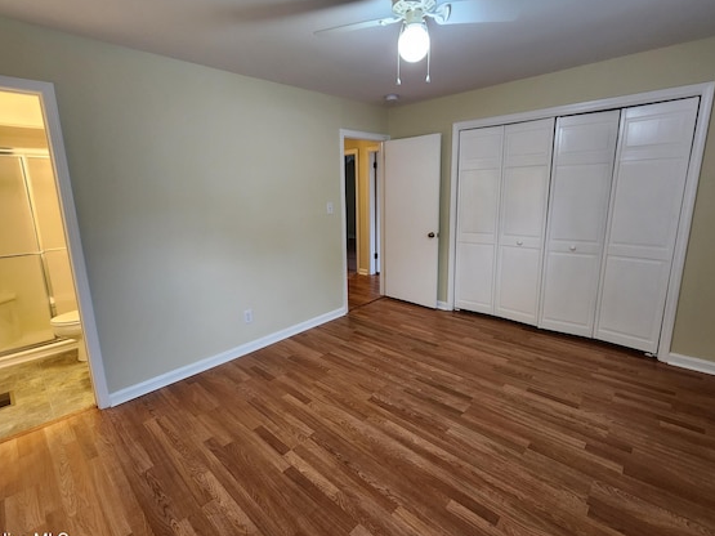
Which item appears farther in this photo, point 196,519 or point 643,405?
point 643,405

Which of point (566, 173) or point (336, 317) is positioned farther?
point (336, 317)

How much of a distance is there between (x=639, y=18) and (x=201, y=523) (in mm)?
3500

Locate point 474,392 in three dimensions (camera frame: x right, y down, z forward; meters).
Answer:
(0.82, 0.87, 2.37)

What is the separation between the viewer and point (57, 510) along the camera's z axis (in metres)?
1.51

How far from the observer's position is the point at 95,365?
213cm

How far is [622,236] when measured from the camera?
278 centimetres

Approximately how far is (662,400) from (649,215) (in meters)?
1.36

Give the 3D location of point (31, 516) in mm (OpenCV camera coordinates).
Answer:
(-1472, 1114, 1482)

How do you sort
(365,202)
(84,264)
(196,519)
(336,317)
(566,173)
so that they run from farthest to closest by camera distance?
(365,202) → (336,317) → (566,173) → (84,264) → (196,519)

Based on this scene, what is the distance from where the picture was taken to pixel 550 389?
2.39 metres

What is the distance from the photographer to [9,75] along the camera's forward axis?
1.68 m

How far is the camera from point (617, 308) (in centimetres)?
290

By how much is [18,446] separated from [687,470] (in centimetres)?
360

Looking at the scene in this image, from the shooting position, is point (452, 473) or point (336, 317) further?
point (336, 317)

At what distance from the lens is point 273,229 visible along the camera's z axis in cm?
300

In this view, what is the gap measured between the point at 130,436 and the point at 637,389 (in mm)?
3333

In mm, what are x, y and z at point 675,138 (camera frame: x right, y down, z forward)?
(2338, -960, 2469)

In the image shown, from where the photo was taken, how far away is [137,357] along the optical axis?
2.32 metres

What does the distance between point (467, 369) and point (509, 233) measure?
1517mm

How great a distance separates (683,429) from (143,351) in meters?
3.46

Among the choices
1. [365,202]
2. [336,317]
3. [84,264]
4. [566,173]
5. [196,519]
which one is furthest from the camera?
[365,202]

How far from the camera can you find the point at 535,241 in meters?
3.24
